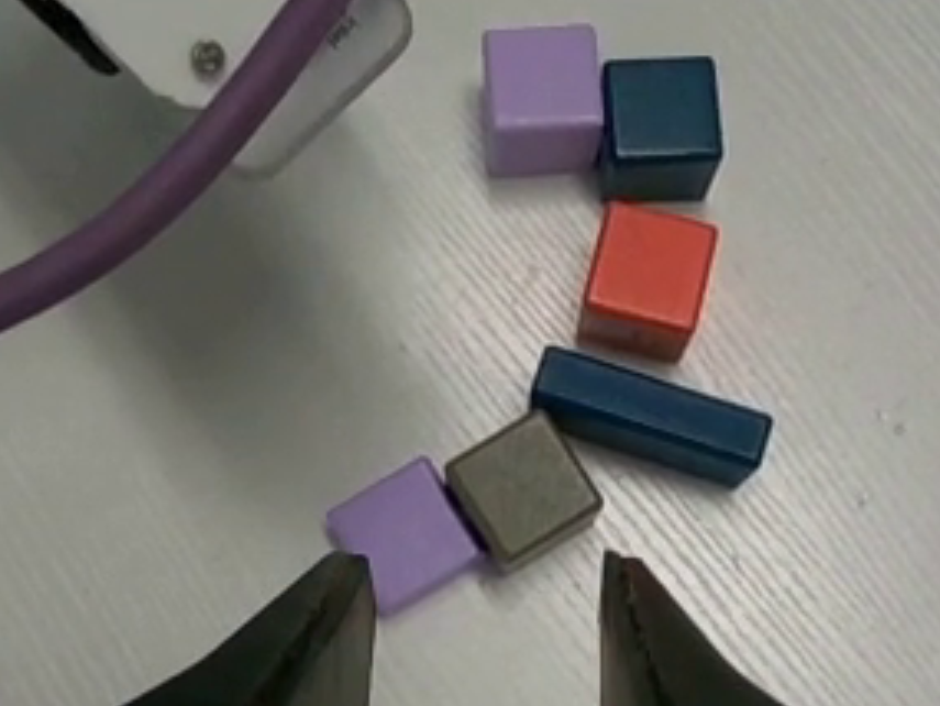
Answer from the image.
Input: Which way, right or left, is the wrong direction to pan the camera to centre the dark blue cube at <658, 97>? Answer in JSON.
Output: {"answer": "left"}
Input: Which way should the camera pan to bring the red-orange cube at <651, 268> to the centre of the view, left or right? Answer in JSON.
Output: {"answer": "right"}
Input: If the camera pans steadily, which direction, right or left, makes the red-orange cube at <651, 268> drop out of view soonest? Answer in JSON.
Output: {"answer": "left"}
